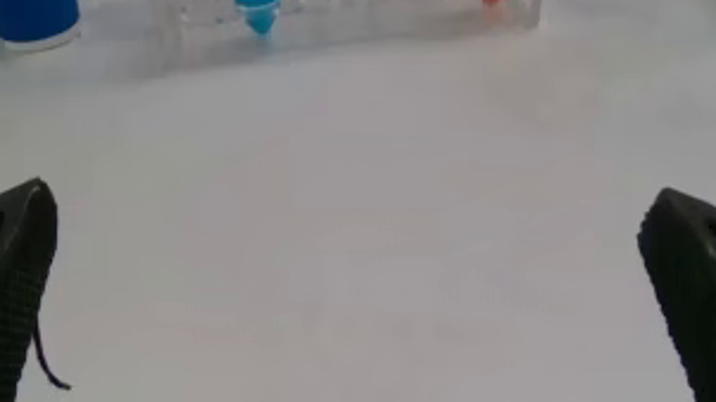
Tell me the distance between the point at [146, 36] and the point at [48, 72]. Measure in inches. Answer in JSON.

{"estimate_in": 2.8}

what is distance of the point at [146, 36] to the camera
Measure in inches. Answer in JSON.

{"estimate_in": 20.4}

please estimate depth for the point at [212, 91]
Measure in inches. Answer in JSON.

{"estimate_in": 18.0}

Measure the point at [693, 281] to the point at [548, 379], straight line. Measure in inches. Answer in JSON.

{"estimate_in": 7.1}

